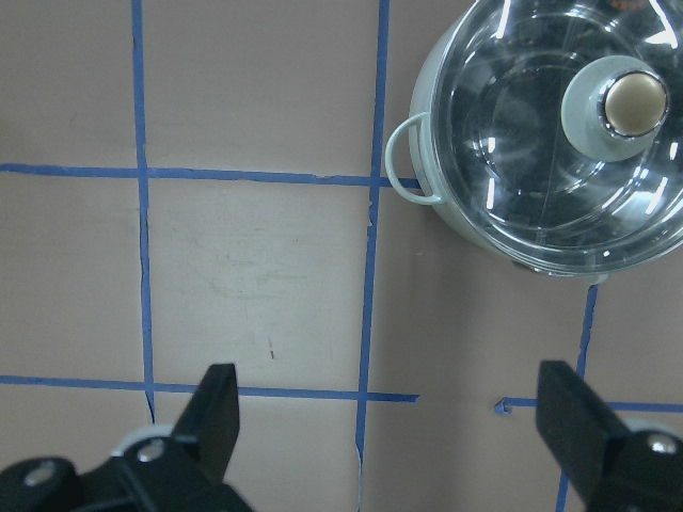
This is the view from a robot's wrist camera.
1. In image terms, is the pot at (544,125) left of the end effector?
No
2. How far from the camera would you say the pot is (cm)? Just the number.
45.7
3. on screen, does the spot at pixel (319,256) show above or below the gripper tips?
Above
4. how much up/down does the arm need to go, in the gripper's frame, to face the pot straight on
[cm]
up: 9.3
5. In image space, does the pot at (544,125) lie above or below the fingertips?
Above
